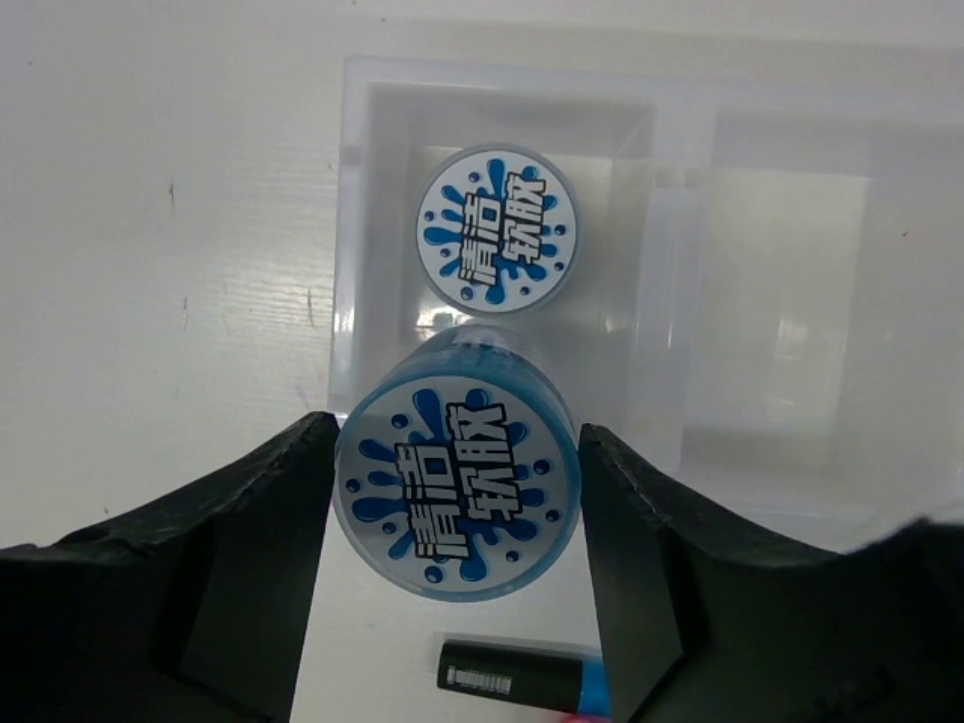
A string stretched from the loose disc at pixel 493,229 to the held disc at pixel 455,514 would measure 4 in.
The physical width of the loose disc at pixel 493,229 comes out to 2 in.
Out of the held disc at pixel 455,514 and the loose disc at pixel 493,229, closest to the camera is the held disc.
